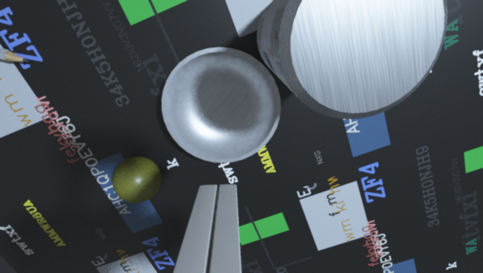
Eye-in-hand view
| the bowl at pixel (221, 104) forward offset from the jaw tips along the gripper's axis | 12.7 cm |
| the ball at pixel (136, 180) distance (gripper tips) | 13.0 cm |
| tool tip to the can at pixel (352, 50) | 7.7 cm |
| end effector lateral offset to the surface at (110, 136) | left by 10.8 cm |
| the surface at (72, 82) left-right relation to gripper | left |
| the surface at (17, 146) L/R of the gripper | left |
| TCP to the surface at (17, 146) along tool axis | 12.8 cm |
